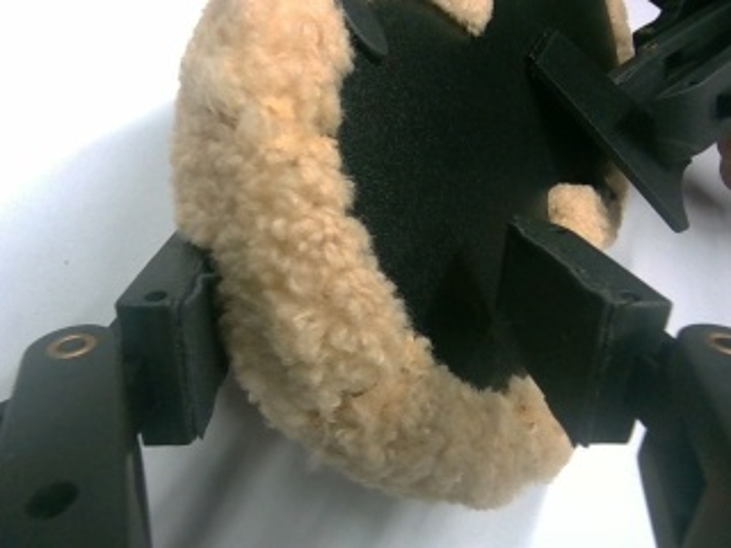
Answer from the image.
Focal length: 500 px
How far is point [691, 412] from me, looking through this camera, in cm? 6.2
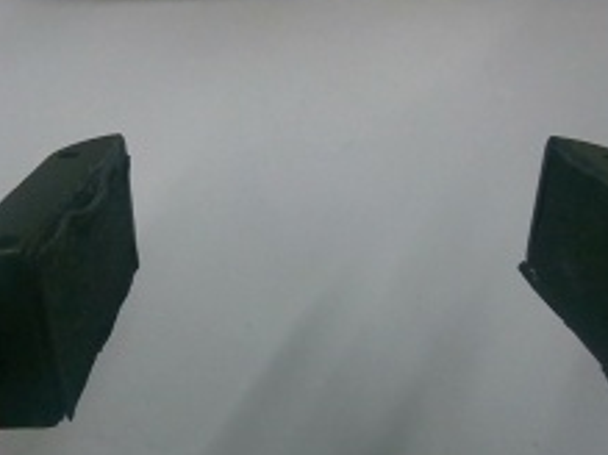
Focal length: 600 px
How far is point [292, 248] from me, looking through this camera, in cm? 15.3
